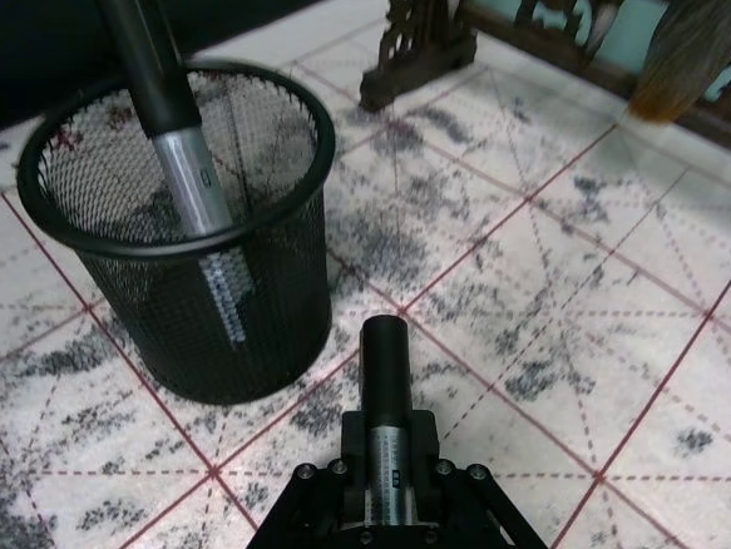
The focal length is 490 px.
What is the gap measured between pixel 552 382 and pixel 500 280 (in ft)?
0.177

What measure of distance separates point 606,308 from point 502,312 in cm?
4.8

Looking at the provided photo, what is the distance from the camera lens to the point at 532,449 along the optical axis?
0.611 ft

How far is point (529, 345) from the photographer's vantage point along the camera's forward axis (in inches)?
8.37

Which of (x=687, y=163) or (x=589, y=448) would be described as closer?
(x=589, y=448)

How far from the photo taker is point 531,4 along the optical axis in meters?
0.254

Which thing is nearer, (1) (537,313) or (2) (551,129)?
(1) (537,313)

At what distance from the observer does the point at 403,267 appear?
0.238 meters

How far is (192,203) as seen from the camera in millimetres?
155

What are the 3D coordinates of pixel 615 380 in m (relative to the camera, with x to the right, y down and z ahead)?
(0.104, 0.044, 0.203)

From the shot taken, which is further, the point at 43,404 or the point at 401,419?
the point at 43,404

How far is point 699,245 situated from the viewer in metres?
0.248

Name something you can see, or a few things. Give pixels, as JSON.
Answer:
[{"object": "black wire-mesh pen holder", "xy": [247, 315]}]

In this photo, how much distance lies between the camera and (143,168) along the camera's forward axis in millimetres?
185

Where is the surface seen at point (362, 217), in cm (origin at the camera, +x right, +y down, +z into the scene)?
(-0.1, -3.0, 25.7)

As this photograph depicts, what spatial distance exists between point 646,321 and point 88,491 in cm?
23.6

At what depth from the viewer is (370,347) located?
171 millimetres

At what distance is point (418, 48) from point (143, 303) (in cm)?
24.4
